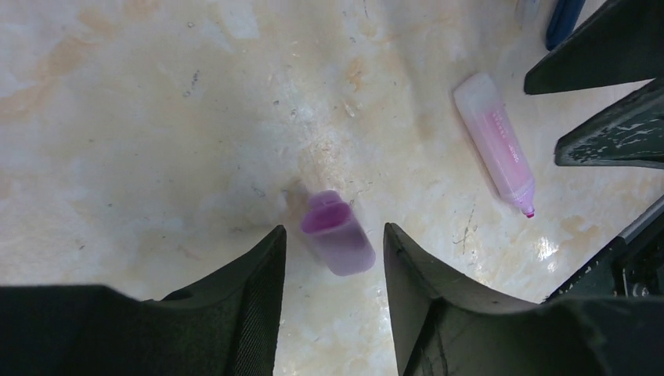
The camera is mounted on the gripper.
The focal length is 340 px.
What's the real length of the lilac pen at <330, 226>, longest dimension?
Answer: 1.7 inches.
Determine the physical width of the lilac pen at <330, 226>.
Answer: Probably around 0.9 inches.
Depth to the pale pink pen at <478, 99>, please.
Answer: 7.7 inches, roughly.
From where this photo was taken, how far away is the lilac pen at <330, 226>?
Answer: I'd say 5.7 inches.
